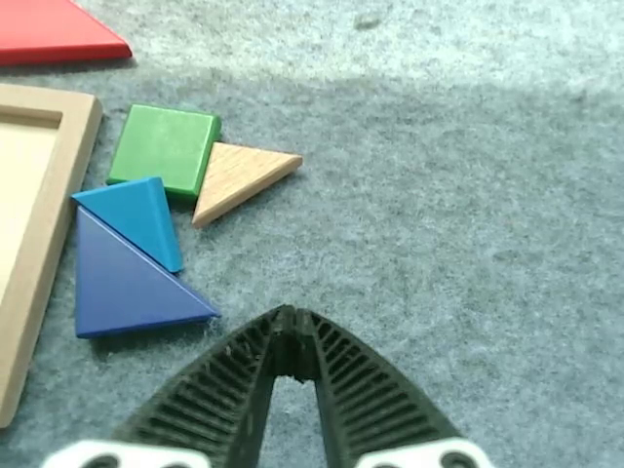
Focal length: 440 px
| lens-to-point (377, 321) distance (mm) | 161 |
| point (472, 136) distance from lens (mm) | 188 |
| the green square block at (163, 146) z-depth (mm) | 166 |
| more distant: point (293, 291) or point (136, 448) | point (293, 291) |
